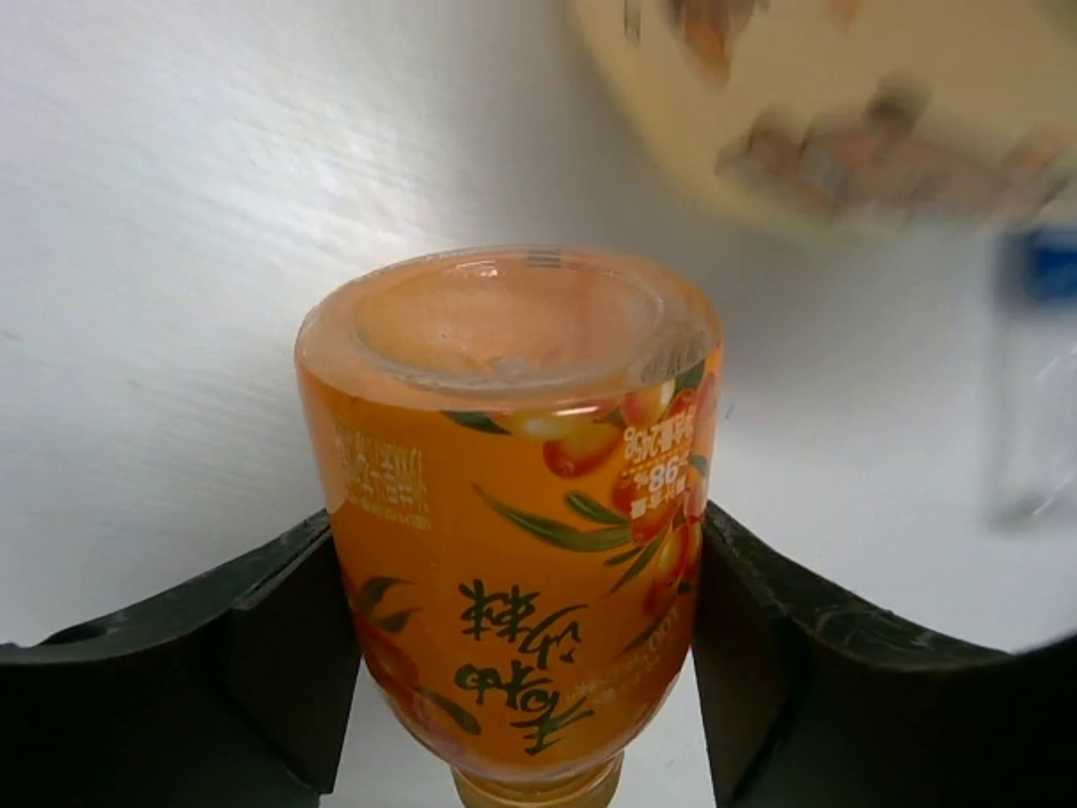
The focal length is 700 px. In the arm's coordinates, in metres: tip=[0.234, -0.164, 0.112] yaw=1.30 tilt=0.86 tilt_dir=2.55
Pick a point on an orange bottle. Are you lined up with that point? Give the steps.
Orange bottle: pixel (545, 549)
Going straight down, the gripper lands at: (529, 511)
Offset right in the image ≈ -0.016 m (as if seen from straight overhead; perspective puts the point's pixel right of the landing spot)
Offset up in the image ≈ 0.007 m (as if seen from straight overhead; perspective puts the point's pixel below the landing spot)
Image right, in the arm's axes = (cos(yaw), sin(yaw)) = (cos(1.30), sin(1.30)) = (0.267, 0.964)
Image up, in the arm's axes = (-sin(yaw), cos(yaw)) = (-0.964, 0.267)
Move = offset right · image right + offset up · image up = -0.016 · (0.267, 0.964) + 0.007 · (-0.964, 0.267) = (-0.011, -0.014) m
Goal = tip + move = (0.234, -0.164) + (-0.011, -0.014) = (0.223, -0.178) m
Length of the move = √((-0.011)² + (-0.014)²) = 0.018 m
Lined up (within 0.02 m)? 0.018 < 0.02, so yes
